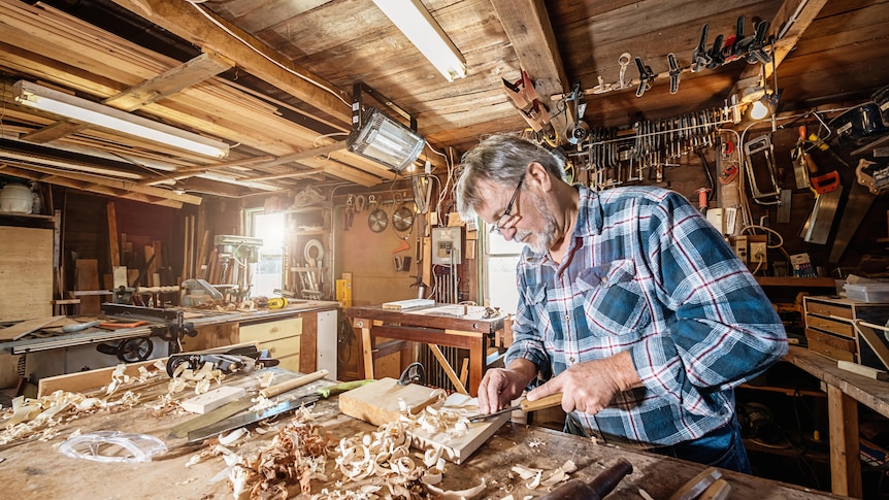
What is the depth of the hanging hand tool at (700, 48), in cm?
211.3
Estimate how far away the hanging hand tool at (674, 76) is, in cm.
220.1
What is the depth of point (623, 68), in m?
2.395
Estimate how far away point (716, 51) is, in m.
2.096
